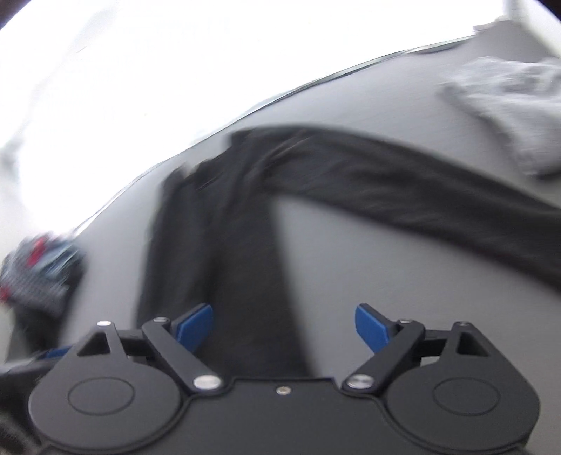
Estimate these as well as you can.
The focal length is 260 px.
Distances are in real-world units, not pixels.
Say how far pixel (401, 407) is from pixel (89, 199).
About 101.0 centimeters
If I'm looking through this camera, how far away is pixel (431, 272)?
About 19.5 centimeters
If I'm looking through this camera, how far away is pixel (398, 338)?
About 7.7 centimeters
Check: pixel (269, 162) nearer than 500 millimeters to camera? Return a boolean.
True
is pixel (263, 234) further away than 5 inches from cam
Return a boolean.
True
